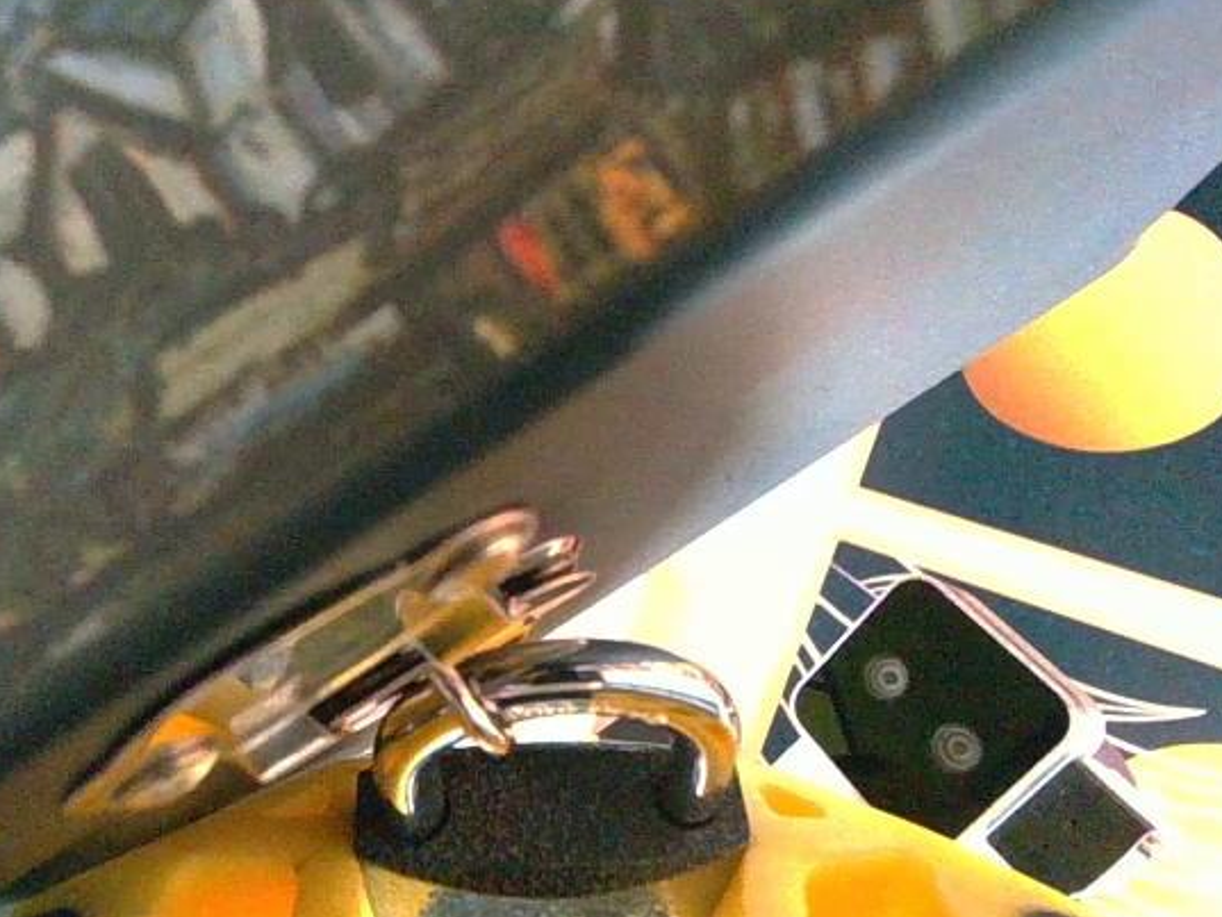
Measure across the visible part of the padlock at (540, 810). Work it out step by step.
Actual size ≈ 3.2 cm
Endpoints: (356, 829), (738, 790)
Size in pixels = sqrt((738 - 356)^2 + (829 - 790)^2) = 384 px
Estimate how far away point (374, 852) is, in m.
0.072
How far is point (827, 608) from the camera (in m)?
0.669
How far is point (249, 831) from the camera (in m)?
0.075
